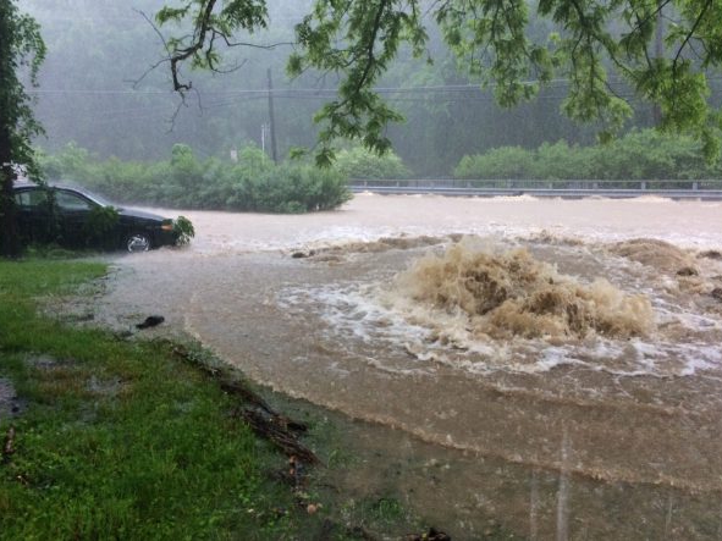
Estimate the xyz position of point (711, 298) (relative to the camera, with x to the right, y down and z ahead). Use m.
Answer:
(5.94, 0.48, 10.84)

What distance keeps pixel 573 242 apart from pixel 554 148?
24.8 m

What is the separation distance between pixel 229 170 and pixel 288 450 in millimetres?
28823

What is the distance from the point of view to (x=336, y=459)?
457 centimetres

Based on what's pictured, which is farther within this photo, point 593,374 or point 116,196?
point 116,196

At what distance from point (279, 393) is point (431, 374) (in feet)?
5.70

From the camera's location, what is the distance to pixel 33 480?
3759mm

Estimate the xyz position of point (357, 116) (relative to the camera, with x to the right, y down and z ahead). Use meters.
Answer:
(-0.05, -2.31, 9.70)

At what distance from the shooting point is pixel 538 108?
49582mm

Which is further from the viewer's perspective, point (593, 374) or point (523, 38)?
point (523, 38)

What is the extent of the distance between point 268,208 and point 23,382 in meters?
24.1

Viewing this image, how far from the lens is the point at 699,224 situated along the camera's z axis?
68.6 feet

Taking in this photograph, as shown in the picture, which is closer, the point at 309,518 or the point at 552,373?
the point at 309,518

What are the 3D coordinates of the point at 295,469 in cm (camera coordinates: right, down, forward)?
(-43, 131, 426)

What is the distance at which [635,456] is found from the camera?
192 inches

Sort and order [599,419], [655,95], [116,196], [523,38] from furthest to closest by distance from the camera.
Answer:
[116,196], [523,38], [655,95], [599,419]

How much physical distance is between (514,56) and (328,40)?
3331 mm

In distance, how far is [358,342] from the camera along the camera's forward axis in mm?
8096

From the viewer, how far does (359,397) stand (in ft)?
19.9

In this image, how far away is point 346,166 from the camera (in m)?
44.5

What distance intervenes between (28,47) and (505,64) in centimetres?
887

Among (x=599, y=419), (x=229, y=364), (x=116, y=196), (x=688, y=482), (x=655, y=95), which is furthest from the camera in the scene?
(x=116, y=196)

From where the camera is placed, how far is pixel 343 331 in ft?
28.2
